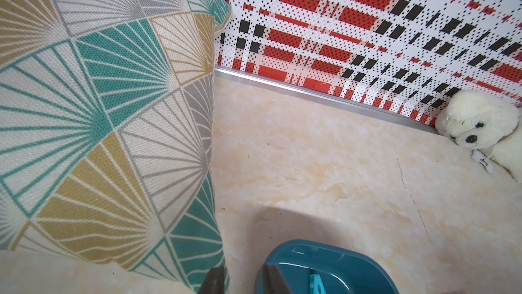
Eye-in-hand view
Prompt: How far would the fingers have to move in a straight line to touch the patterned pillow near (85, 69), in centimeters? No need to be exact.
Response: 17

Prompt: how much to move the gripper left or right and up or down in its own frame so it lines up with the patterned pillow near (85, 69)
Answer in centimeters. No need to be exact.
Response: left by 11; up by 8

